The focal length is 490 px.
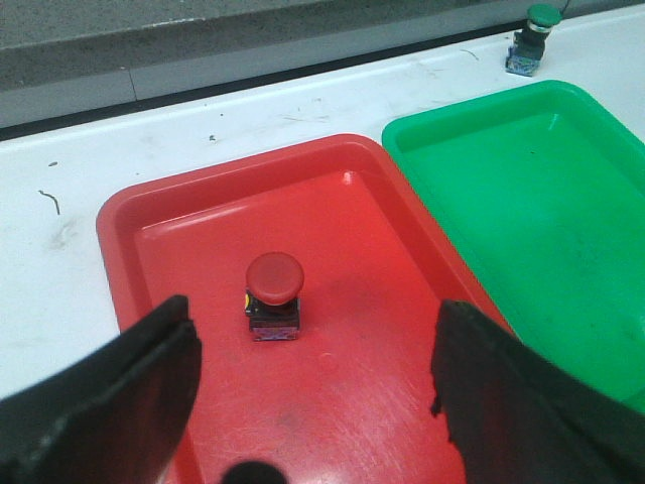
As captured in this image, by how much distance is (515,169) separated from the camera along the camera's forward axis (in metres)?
0.51

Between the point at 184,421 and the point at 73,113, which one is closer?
the point at 184,421

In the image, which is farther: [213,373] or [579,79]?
[579,79]

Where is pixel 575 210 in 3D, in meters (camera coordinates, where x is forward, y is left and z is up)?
(0.485, -0.246, 0.009)

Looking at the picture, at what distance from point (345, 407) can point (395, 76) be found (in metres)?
0.40

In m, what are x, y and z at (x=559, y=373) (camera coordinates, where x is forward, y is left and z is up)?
(0.080, -0.038, -0.025)

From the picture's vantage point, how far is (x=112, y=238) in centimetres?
38.5

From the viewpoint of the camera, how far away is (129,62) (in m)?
0.47

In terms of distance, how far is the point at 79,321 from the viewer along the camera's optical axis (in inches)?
14.75

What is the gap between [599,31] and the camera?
2.271ft

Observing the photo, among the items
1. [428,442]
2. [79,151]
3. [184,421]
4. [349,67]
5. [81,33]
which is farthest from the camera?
[349,67]

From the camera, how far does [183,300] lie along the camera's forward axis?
4.01 inches

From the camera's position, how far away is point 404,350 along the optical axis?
38.1 cm

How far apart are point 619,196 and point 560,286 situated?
142 millimetres

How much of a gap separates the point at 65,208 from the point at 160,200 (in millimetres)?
89

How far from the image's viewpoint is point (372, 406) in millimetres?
354

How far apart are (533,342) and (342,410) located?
0.503 ft

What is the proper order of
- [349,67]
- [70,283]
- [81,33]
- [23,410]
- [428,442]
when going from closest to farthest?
[23,410]
[428,442]
[70,283]
[81,33]
[349,67]

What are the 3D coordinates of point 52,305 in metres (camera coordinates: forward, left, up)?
(0.381, 0.206, -0.065)

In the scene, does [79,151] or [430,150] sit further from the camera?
[430,150]

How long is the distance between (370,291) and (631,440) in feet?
1.14

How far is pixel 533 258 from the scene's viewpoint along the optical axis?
446 mm
